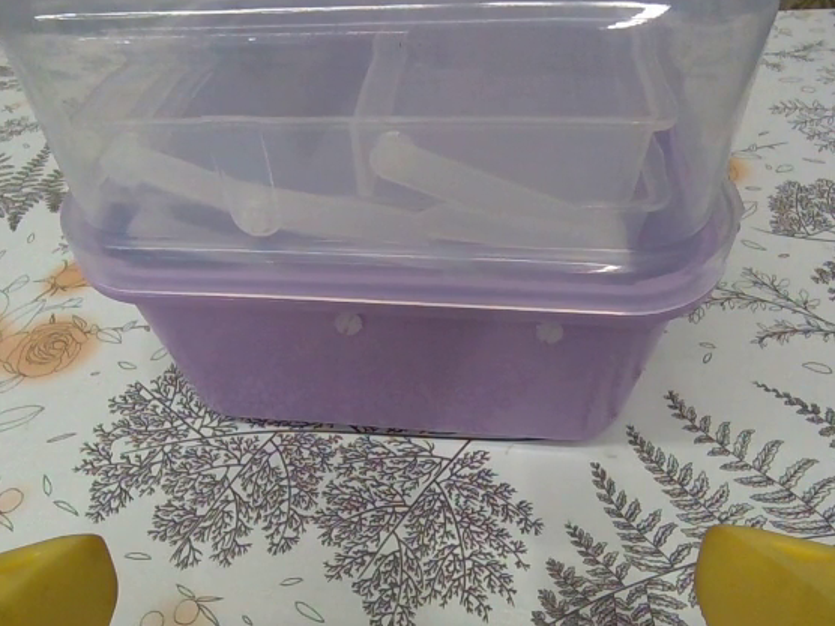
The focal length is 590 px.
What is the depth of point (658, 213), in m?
0.116
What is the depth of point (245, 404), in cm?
18.0
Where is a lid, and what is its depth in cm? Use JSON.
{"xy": [445, 141], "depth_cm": 10.9}
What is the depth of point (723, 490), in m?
0.167
